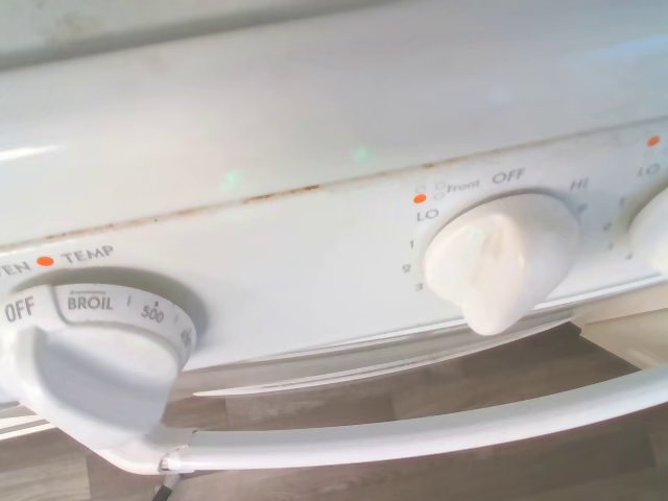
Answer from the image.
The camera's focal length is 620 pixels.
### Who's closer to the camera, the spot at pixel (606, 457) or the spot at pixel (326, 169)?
spot at pixel (326, 169)

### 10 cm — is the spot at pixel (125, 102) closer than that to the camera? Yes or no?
no

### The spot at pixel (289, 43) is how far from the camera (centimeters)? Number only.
14.9

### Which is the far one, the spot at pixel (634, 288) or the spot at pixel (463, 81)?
spot at pixel (634, 288)

